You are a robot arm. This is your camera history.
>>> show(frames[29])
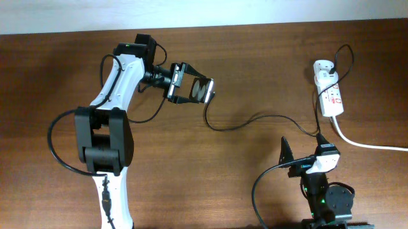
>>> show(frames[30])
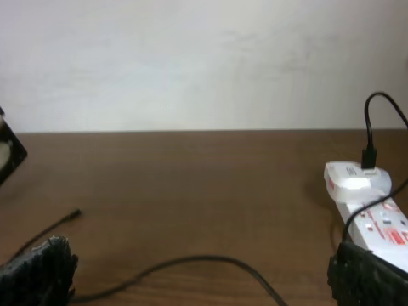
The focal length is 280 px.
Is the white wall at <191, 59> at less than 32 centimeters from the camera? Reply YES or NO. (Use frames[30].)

NO.

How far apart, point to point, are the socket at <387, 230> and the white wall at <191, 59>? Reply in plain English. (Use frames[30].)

I'd say 44.5 centimeters.

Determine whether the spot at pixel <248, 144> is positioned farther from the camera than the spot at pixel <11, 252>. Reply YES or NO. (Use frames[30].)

YES.

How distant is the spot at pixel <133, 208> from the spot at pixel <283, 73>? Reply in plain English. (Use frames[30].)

Approximately 39.3 centimeters.

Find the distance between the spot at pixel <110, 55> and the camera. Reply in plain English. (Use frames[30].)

About 57.7 centimeters.

